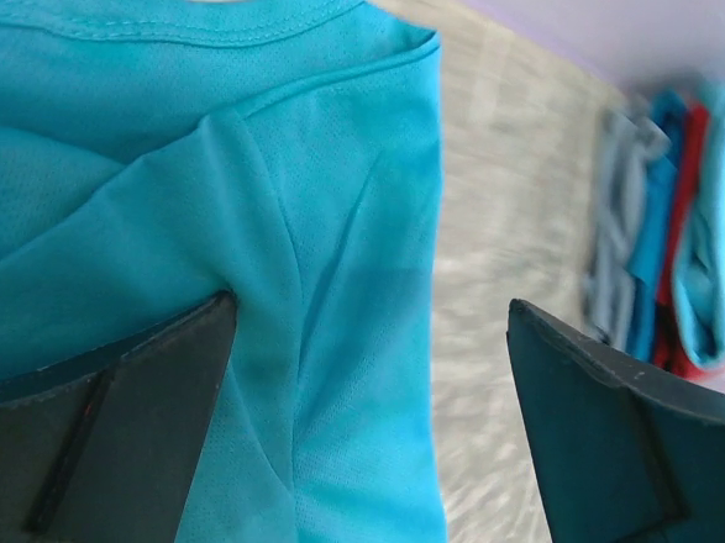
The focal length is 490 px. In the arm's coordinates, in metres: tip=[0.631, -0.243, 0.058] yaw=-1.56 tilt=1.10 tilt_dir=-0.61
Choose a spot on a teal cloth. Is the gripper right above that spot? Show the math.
Teal cloth: at (192, 148)
Spot straight below the gripper: (304, 295)
Error right in the picture ≈ -0.042 m
Error up in the picture ≈ 0.046 m
Picture right, in the arm's axes = (cos(yaw), sin(yaw)) = (cos(-1.56), sin(-1.56)) = (0.011, -1.000)
Picture up, in the arm's axes = (-sin(yaw), cos(yaw)) = (1.000, 0.011)
Move = error right × picture right + error up × picture up = -0.042 × (0.011, -1.000) + 0.046 × (1.000, 0.011) = (0.046, 0.043) m
New position = tip + move = (0.631, -0.243) + (0.046, 0.043) = (0.677, -0.200) m
Distance to move = √(0.046² + 0.043²) = 0.063 m
Lined up (within 0.02 m)? 0.063 ≥ 0.02, so no
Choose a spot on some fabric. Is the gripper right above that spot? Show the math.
Fabric: at (632, 142)
Spot straight below the gripper: (304, 295)
Error right in the picture ≈ 0.294 m
Error up in the picture ≈ 0.086 m
Picture right, in the arm's axes = (cos(yaw), sin(yaw)) = (cos(-1.56), sin(-1.56)) = (0.011, -1.000)
Picture up, in the arm's axes = (-sin(yaw), cos(yaw)) = (1.000, 0.011)
Move = error right × picture right + error up × picture up = 0.294 × (0.011, -1.000) + 0.086 × (1.000, 0.011) = (0.089, -0.293) m
New position = tip + move = (0.631, -0.243) + (0.089, -0.293) = (0.720, -0.536) m
Distance to move = √(0.089² + (-0.293)²) = 0.306 m
Lined up (within 0.02 m)? 0.306 ≥ 0.02, so no
